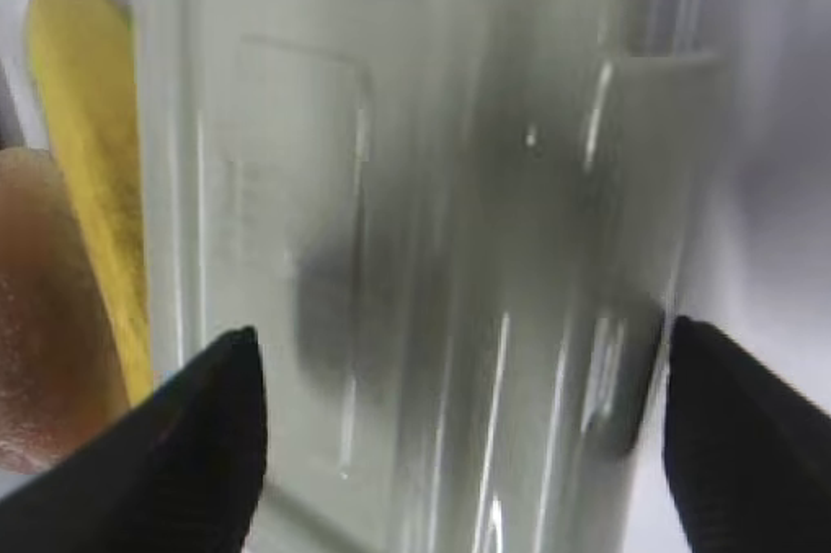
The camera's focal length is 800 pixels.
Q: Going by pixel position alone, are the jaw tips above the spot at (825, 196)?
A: No.
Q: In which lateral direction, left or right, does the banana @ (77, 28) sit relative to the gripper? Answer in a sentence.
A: Relative to the gripper, the banana @ (77, 28) is on the left.
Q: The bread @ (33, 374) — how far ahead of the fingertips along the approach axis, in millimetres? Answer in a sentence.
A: Along the gripper's pointing direction, the bread @ (33, 374) lies ahead of the fingertips by 106mm.
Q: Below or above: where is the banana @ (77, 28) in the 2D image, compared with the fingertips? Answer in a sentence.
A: In the 2D image, the banana @ (77, 28) is above the fingertips.
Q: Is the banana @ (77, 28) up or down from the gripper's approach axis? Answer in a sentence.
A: To aim directly at the banana @ (77, 28), the end effector must shift, in its own frame, up.
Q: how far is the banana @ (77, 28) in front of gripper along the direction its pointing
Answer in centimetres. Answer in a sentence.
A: Depth-wise, along the approach, the banana @ (77, 28) lies in front of the fingers by 12.4cm.
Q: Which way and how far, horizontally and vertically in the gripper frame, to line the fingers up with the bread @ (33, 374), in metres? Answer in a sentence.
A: To center the bread @ (33, 374) on the tool axis, the gripper moves 0.128m left and 0.073m down.
